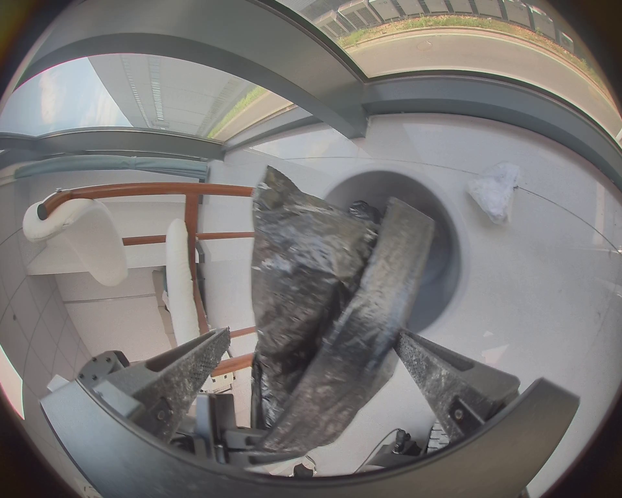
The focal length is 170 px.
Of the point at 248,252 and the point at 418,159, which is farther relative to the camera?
the point at 248,252

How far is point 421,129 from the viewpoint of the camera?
305mm

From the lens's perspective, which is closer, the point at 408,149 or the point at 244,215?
the point at 408,149

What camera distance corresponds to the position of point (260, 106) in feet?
1.90

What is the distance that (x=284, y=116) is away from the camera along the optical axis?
0.57 metres

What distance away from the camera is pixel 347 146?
1.509 ft

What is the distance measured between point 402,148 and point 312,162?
317 mm

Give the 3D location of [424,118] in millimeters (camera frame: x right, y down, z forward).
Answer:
(279, -315, 291)

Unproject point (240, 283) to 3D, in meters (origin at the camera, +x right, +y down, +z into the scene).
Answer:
(-0.483, 0.245, 1.117)

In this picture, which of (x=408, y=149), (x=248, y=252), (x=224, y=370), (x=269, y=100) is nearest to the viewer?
(x=224, y=370)

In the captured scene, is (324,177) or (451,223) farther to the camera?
(324,177)

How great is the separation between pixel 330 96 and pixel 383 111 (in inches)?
6.54

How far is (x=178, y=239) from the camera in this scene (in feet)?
0.87

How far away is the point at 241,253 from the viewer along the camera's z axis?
1.08 m

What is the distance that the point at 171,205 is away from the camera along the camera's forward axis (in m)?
1.95

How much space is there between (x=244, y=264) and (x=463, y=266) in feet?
3.60

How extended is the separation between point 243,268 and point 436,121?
3.841 feet

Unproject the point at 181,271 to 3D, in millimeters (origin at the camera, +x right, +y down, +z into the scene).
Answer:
(-214, 38, 239)

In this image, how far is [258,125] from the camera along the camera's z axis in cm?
73.9

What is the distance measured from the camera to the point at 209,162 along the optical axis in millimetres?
1850

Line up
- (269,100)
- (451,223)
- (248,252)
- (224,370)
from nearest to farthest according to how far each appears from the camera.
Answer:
(451,223), (224,370), (269,100), (248,252)

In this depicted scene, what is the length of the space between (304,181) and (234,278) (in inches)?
37.26

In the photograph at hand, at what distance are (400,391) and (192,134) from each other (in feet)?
6.32
